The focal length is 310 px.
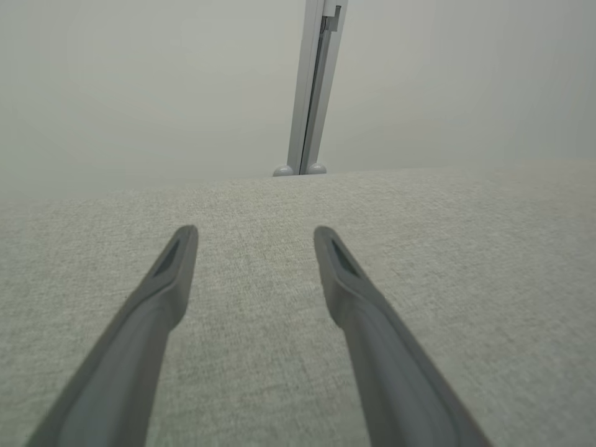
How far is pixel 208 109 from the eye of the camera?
46.3 cm

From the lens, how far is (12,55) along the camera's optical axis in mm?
335

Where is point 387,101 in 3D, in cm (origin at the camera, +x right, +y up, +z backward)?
(16.4, 22.6, -57.2)

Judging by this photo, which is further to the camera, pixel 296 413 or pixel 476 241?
pixel 476 241

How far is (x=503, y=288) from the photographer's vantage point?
0.162 meters

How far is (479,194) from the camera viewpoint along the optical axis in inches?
10.44

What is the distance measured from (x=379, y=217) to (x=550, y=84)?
0.733 meters

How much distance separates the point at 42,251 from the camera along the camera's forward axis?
147 mm

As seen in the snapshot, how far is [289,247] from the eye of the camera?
172mm

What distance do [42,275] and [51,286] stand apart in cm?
1.2

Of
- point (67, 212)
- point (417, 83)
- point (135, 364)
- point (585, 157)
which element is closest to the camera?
point (135, 364)

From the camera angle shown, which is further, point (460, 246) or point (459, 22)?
point (459, 22)

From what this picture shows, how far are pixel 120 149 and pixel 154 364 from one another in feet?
1.570

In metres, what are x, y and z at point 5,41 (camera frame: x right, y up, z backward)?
(-0.370, 0.232, -0.324)

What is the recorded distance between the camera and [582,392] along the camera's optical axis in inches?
4.66

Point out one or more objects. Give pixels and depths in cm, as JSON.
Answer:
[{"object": "metal post", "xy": [312, 87], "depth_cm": 52.4}]

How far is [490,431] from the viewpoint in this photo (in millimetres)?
103

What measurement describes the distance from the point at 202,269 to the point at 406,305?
3.85 inches
